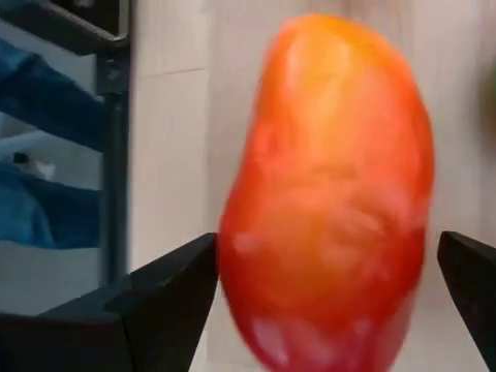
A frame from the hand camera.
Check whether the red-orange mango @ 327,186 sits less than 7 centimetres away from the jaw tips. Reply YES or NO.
YES

